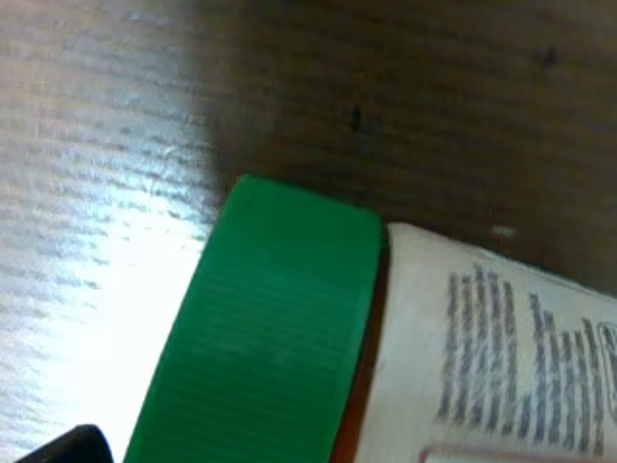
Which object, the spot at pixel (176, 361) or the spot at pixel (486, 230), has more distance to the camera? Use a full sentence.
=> Between the spot at pixel (176, 361) and the spot at pixel (486, 230), the one lying at greater depth is the spot at pixel (486, 230).
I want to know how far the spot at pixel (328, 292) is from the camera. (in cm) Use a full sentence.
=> The range from the camera to the spot at pixel (328, 292) is 8.1 cm.
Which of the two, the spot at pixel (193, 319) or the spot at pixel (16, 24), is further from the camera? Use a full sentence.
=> Comparing the spot at pixel (16, 24) and the spot at pixel (193, 319), the more distant object is the spot at pixel (16, 24).
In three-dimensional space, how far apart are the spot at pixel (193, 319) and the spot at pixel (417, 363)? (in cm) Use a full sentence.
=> Measured point to point, the spot at pixel (193, 319) and the spot at pixel (417, 363) are 2.8 cm apart.
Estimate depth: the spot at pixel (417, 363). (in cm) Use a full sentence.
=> In camera coordinates, the spot at pixel (417, 363) has a depth of 7.7 cm.
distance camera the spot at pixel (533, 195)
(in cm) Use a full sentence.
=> Relative to the camera, the spot at pixel (533, 195) sits at a depth of 12.4 cm.
